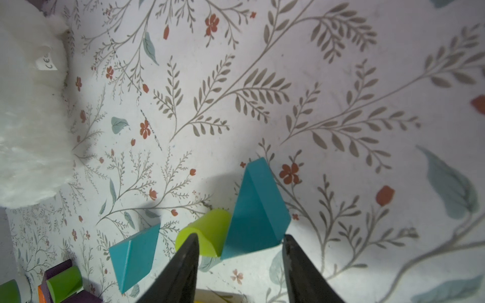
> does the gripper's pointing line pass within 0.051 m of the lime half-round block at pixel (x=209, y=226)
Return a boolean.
True
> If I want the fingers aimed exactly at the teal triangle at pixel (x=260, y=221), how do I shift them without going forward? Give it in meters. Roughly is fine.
0.01 right, 0.02 up
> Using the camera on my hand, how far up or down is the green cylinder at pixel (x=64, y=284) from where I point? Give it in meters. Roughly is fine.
0.19 down
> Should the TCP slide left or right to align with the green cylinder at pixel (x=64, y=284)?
left
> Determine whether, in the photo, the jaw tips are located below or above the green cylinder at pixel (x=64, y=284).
Above
